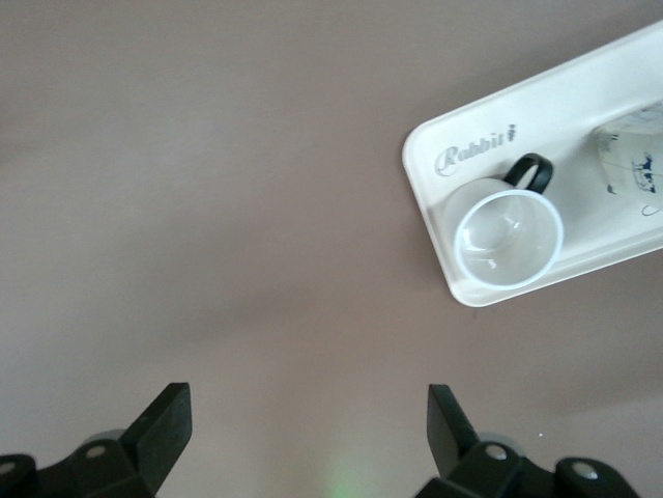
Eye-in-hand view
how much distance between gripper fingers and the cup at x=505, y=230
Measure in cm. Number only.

35.4

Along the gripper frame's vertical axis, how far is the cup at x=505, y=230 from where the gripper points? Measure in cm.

6.2 up

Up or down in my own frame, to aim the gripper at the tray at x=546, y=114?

up

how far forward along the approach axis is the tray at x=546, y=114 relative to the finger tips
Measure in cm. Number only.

25.2

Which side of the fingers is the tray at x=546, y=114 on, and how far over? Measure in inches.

8.7 right

